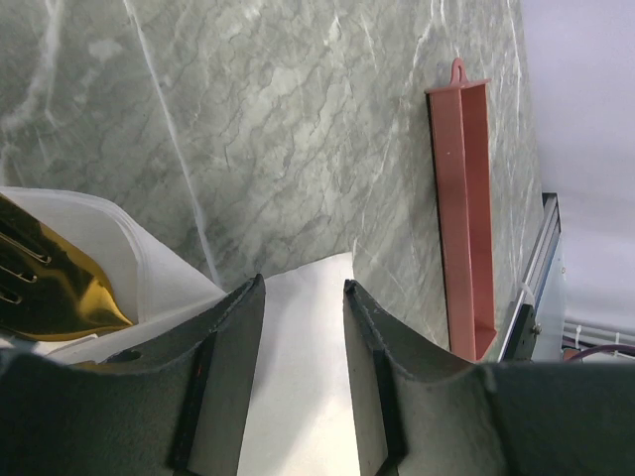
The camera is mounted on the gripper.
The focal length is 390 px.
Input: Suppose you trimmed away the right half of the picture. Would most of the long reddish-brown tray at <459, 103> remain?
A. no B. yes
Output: A
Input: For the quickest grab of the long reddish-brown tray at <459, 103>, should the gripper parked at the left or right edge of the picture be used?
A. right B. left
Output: A
